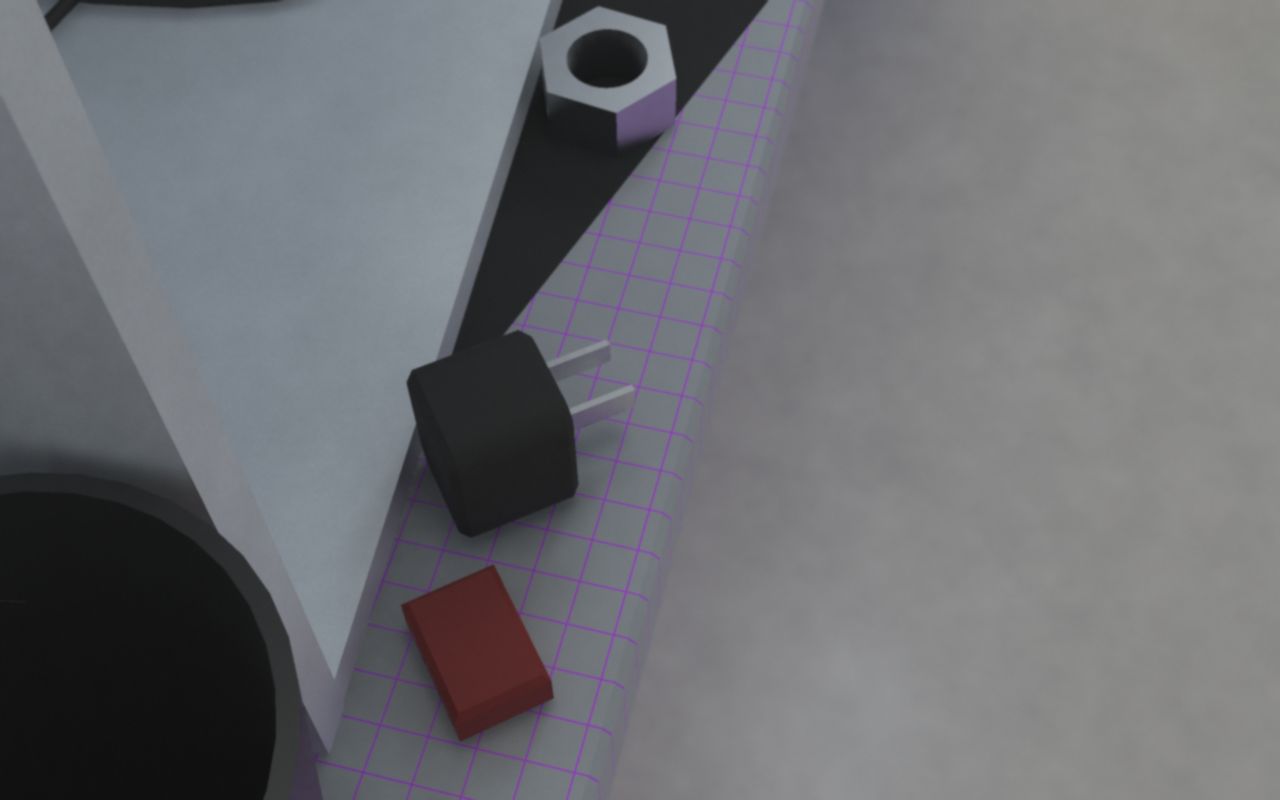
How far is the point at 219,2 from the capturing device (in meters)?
0.41

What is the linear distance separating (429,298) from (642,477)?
65 mm

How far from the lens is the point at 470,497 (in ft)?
1.05

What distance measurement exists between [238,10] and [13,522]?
0.23m

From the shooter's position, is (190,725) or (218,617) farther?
(190,725)

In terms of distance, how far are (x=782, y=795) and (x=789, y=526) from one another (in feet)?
0.75

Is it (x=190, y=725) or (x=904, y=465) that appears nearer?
(x=190, y=725)

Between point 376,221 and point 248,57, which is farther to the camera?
point 248,57

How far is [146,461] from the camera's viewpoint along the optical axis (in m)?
0.22

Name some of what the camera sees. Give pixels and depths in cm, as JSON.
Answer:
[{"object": "charger", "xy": [505, 427], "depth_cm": 31.3}]

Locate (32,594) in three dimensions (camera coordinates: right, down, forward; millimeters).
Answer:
(-90, 29, 234)

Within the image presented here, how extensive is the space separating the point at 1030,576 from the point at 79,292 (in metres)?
1.17

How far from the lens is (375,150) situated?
0.39 meters

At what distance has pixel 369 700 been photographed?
1.049 feet

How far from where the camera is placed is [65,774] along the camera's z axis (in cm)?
27.1

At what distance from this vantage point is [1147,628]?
4.122 ft

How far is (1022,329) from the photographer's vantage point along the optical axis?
4.641ft

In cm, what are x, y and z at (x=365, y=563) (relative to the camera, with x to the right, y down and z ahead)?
(-5.7, 3.4, 32.4)
